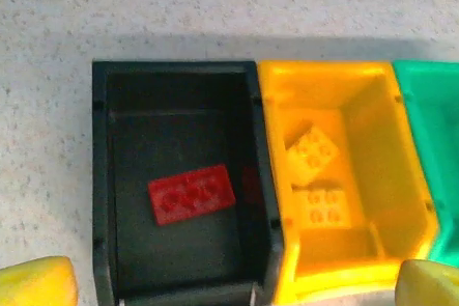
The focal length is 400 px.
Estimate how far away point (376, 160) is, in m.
0.351
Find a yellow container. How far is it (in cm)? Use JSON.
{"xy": [356, 207], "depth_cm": 36.8}
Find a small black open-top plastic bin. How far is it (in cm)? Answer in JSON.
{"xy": [168, 117], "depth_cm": 35.9}
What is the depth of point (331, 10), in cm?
44.7
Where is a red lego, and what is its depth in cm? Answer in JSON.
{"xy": [185, 195], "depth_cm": 32.0}
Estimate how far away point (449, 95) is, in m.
0.395
